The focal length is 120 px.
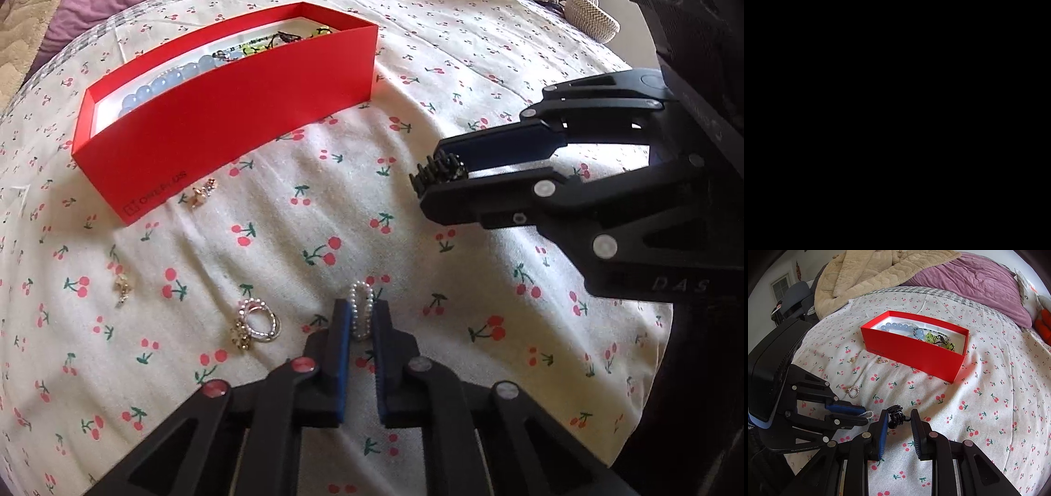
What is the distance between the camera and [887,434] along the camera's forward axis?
0.135 metres

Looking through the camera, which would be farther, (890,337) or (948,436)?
(890,337)

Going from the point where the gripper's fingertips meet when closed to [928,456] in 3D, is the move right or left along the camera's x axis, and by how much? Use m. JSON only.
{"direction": "right", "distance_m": 0.019}

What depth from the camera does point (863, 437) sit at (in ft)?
0.249

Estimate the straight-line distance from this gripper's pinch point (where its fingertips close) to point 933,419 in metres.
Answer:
0.040

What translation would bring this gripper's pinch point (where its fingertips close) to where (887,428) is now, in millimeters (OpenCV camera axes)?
(-13, 4, -29)

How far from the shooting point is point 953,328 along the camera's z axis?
0.187m

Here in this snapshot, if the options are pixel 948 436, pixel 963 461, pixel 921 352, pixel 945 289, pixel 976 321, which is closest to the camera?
pixel 963 461

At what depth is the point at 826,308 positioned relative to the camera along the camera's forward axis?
0.502 m

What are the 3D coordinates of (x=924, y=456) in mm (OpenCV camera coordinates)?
(17, 50, 67)

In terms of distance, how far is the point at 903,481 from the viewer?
9.8cm

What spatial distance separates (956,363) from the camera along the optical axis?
142 millimetres

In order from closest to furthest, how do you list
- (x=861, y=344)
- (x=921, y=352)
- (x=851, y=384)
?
(x=921, y=352)
(x=851, y=384)
(x=861, y=344)

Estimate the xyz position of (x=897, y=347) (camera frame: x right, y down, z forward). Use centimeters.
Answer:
(-0.3, -5.7, 18.0)

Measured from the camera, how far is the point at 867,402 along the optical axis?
16.9 cm

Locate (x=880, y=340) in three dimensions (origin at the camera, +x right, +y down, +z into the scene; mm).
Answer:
(-35, -73, 188)

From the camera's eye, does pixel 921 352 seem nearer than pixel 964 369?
Yes

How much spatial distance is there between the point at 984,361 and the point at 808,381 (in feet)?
1.023

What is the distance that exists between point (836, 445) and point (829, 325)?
0.467 meters

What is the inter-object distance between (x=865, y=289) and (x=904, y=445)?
696 mm

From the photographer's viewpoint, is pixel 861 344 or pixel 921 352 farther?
pixel 861 344

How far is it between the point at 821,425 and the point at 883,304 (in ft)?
1.469

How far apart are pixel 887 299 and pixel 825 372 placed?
36.4 cm

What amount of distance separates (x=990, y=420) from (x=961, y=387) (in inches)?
2.81

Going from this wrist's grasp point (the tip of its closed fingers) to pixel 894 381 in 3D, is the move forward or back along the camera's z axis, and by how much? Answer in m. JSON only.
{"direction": "forward", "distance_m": 0.054}

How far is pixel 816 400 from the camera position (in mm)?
127

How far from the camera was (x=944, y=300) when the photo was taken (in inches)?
12.17
